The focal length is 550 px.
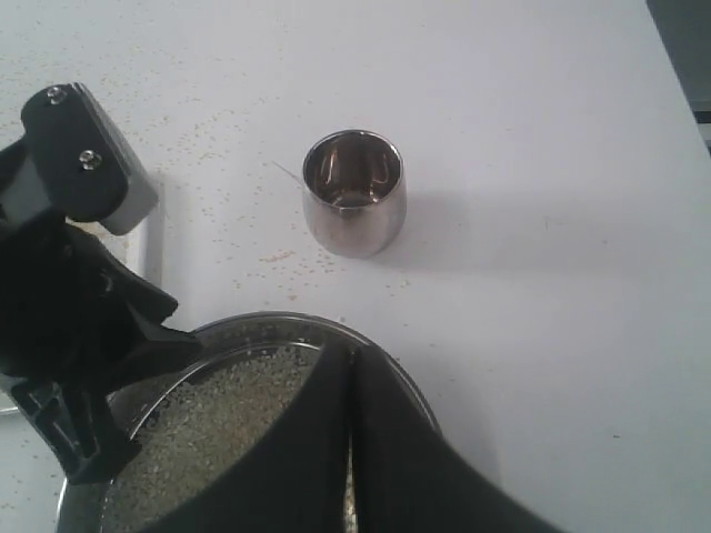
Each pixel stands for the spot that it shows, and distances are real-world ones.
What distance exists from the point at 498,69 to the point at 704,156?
0.187m

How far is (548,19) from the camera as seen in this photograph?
54.2 cm

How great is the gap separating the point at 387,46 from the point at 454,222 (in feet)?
0.698

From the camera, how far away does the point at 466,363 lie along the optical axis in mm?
370

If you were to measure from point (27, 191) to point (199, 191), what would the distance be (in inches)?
10.05

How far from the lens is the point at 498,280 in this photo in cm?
40.0

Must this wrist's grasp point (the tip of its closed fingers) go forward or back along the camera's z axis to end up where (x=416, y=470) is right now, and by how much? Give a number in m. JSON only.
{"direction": "back", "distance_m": 0.048}

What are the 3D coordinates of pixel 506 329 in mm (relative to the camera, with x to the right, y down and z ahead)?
(105, 59, 380)

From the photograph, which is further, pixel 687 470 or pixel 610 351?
pixel 610 351

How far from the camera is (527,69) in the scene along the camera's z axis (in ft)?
1.667

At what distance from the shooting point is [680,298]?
0.384 m

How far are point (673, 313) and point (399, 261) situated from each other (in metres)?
0.191

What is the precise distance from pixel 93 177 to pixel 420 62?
393 millimetres

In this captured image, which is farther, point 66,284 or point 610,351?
point 610,351

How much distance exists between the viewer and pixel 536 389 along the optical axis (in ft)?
1.176

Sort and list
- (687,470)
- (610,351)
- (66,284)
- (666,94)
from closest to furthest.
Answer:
(66,284), (687,470), (610,351), (666,94)

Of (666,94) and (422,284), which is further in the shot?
(666,94)

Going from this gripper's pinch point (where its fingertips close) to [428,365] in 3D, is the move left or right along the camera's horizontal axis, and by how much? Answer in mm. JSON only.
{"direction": "right", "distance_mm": 51}

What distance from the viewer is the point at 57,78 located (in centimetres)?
54.2

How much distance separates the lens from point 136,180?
7.80 inches

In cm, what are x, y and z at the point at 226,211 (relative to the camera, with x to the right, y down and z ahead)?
(-10.5, -2.7, 44.7)

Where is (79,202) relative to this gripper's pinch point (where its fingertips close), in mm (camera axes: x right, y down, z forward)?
(-95, -46, 72)

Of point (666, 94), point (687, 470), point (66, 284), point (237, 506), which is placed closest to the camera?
point (237, 506)

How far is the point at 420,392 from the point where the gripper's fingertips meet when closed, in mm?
234

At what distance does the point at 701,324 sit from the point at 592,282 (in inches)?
2.86

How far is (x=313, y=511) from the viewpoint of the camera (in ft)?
0.200

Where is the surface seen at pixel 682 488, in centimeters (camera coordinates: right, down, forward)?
(19.3, 14.3, 32.4)
